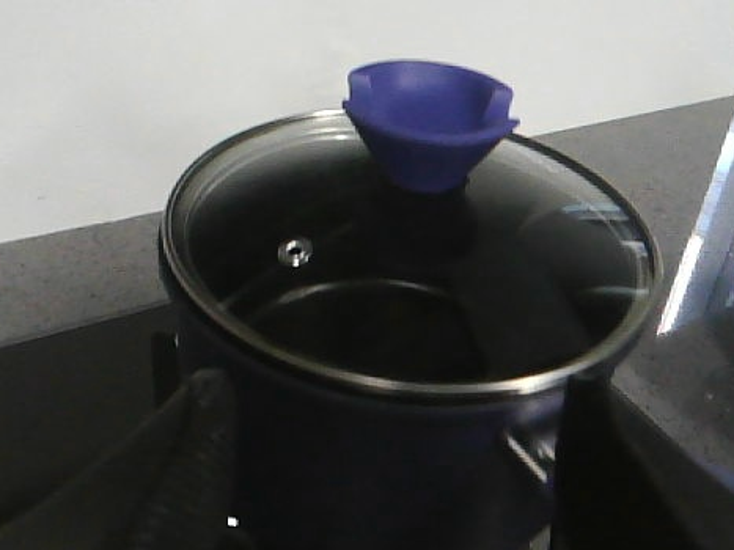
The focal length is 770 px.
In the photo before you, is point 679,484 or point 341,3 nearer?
point 679,484

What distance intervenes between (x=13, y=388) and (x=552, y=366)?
29.2cm

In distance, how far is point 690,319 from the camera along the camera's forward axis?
0.479 m

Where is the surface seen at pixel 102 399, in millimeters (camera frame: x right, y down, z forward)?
(-129, 60, 396)

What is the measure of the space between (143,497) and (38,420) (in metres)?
0.333

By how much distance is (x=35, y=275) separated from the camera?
46.4cm

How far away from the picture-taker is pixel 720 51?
737mm

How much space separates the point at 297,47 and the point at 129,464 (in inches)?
17.83

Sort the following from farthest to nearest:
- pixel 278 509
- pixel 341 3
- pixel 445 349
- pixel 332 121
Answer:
1. pixel 341 3
2. pixel 332 121
3. pixel 278 509
4. pixel 445 349

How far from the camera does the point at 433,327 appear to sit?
0.218m

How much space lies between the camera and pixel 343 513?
0.233 meters

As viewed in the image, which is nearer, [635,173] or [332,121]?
[332,121]

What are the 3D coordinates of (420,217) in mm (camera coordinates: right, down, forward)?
(18, -19, 258)

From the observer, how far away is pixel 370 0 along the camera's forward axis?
51.3 centimetres

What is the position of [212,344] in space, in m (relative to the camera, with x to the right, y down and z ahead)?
(-0.043, 0.019, 0.223)

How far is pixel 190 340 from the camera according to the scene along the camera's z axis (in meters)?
0.239

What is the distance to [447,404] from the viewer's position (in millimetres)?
202

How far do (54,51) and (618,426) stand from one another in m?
0.420

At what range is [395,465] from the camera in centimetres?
21.7

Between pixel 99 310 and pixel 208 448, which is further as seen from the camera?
pixel 99 310

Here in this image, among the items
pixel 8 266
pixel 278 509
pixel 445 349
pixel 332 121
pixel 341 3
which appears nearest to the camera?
pixel 445 349

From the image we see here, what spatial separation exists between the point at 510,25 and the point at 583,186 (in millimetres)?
335
